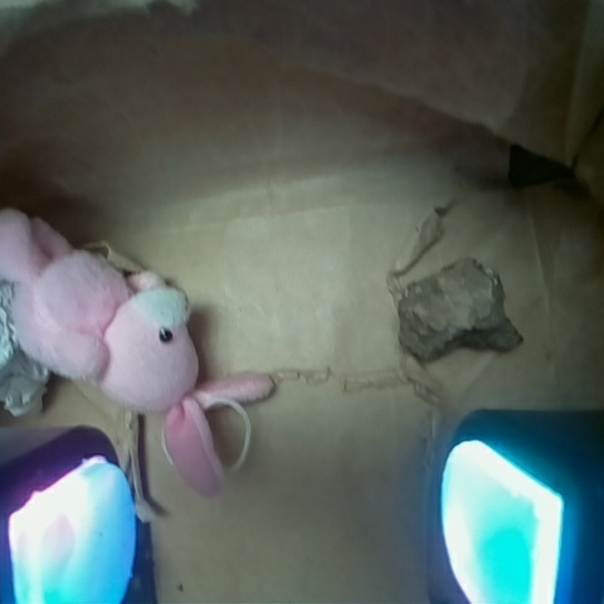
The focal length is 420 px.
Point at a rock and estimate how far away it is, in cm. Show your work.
Position in the image: (452, 308)
Edges: (398, 315), (502, 302)
Apparent size = sqrt((502 - 398)^2 + (315 - 302)^2) = 105 px
Actual size ≈ 3.0 cm
Distance = focal length * actual size / apparent size = 420 * 3.0 / 105 = 12.0 cm
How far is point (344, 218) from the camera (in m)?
0.15
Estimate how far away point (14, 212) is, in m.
0.12
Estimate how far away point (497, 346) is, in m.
0.14
